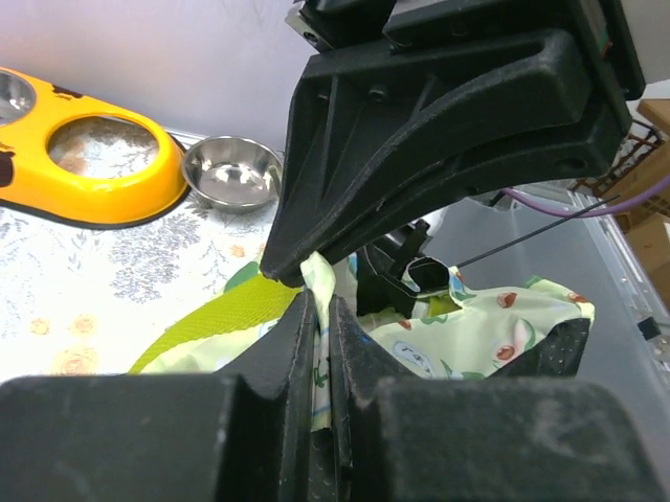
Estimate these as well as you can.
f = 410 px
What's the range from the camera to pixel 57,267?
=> 44.2 centimetres.
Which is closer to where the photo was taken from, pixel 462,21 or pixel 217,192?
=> Pixel 462,21.
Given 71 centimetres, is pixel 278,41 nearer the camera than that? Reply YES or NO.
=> YES.
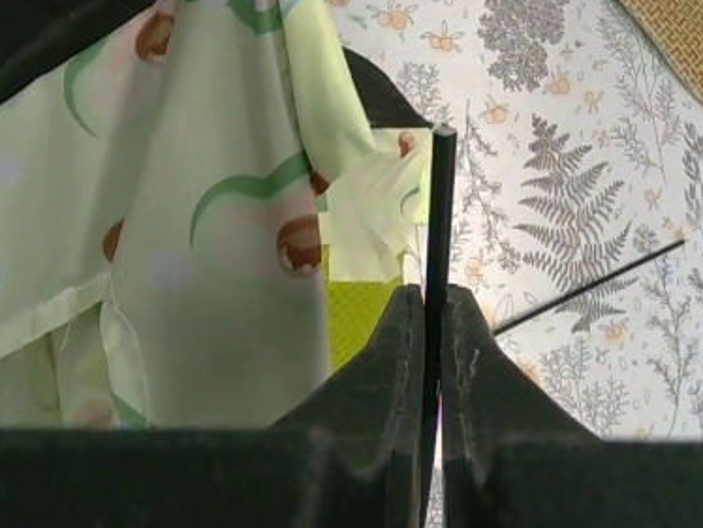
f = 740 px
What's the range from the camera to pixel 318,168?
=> 15.6 centimetres.
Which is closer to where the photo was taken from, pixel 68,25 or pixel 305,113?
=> Pixel 305,113.
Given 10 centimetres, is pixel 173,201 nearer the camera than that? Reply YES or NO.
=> NO.
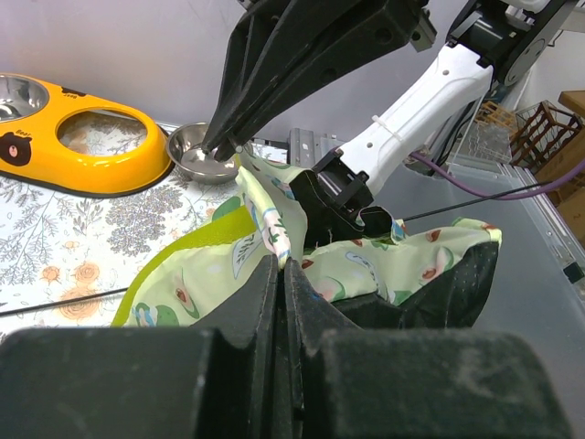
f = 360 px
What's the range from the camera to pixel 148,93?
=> 65.3 centimetres.
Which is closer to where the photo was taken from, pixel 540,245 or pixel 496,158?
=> Pixel 540,245.
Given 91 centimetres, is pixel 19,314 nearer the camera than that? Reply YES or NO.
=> YES.
